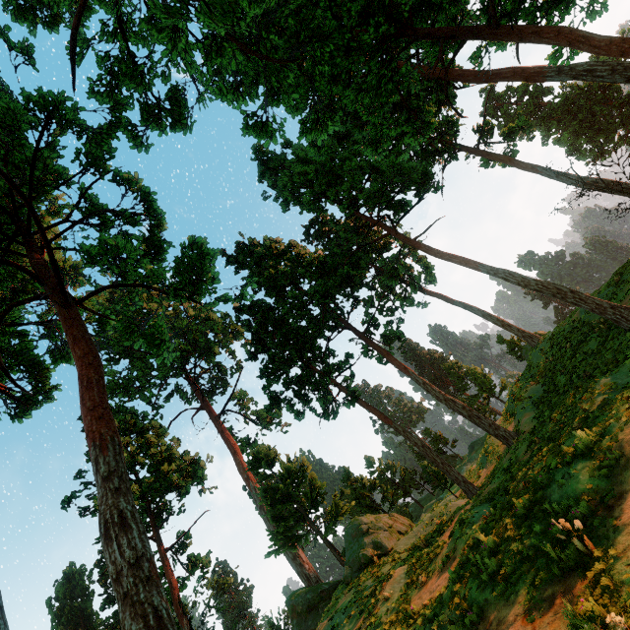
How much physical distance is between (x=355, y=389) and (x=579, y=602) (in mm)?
15899

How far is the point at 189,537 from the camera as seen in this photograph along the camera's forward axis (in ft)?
90.7

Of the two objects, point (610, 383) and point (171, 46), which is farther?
point (610, 383)

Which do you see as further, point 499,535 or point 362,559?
point 362,559

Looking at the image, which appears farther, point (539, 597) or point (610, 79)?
point (610, 79)

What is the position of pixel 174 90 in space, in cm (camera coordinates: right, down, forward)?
(-547, -876, 1227)

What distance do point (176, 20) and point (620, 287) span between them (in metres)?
25.4

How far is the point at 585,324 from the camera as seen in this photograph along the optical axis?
68.4 ft

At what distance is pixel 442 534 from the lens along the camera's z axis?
16562 millimetres

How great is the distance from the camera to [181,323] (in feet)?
133

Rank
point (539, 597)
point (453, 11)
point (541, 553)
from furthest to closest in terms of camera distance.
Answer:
point (453, 11) → point (541, 553) → point (539, 597)

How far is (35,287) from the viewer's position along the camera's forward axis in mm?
16484

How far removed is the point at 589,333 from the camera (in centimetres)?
1912

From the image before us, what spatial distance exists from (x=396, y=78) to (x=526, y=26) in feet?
15.1

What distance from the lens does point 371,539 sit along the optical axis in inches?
880

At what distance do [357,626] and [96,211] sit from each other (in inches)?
848

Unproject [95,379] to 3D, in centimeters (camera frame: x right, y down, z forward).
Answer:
(-556, 164, 800)

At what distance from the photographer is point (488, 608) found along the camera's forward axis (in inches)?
306

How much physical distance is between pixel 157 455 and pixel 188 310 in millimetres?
24279

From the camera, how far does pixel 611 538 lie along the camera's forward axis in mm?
6328

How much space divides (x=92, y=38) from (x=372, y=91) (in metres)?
8.98

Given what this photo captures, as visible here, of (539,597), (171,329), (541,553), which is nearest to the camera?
(539,597)

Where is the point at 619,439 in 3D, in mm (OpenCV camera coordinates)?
(8153, 3332, 8430)
